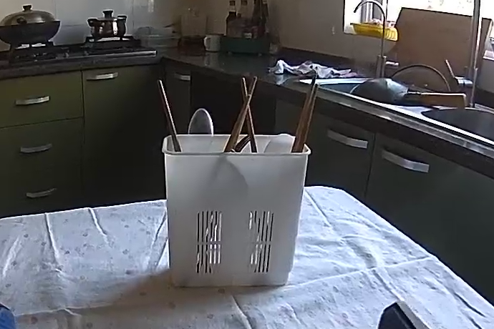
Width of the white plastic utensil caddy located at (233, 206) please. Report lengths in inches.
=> 5 inches
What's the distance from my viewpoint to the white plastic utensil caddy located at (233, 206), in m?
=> 0.44 metres
